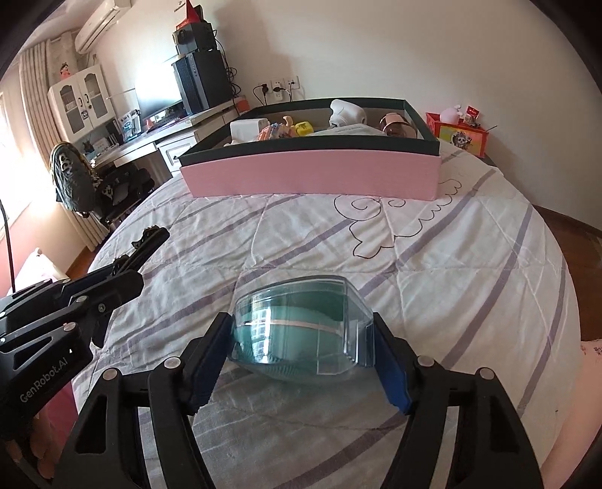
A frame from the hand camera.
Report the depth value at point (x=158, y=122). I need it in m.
1.333 metres
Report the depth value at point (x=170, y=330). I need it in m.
0.136 metres
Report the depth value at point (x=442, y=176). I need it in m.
0.209 metres
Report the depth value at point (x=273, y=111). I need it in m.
0.372 metres
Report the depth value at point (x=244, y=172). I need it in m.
0.227 metres
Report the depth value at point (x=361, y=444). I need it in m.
0.076 metres
